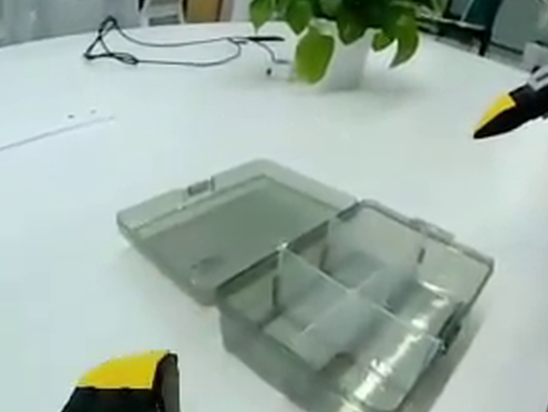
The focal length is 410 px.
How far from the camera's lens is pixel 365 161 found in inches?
19.34

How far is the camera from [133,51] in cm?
83.4

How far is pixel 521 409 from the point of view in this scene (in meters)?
0.202

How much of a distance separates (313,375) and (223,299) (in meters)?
0.066

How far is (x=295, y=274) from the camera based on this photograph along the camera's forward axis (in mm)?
251

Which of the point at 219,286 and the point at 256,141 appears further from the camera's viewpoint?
the point at 256,141

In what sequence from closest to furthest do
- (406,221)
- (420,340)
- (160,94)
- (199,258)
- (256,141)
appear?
(420,340) < (199,258) < (406,221) < (256,141) < (160,94)

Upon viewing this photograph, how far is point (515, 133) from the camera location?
0.682 metres

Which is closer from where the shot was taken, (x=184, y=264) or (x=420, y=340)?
(x=420, y=340)

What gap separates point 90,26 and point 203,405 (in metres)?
1.154

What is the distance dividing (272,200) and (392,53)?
1.006m

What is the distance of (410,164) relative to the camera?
49.7 centimetres

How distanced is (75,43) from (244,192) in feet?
2.611

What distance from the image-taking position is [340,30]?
662mm

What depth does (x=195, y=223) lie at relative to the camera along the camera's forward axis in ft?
1.024

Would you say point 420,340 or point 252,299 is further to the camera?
point 252,299

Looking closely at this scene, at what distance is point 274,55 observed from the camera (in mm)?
918

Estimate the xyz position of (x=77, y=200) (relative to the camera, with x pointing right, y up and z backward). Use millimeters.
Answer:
(-191, 2, -360)

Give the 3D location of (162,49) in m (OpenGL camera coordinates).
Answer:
(-0.273, 0.339, -0.873)

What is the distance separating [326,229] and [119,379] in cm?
21.8

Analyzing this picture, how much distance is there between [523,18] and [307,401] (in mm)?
5285

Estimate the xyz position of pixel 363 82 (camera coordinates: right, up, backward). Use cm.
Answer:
(18.1, 25.8, -82.0)

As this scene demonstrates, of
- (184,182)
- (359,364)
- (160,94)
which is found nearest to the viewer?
(359,364)
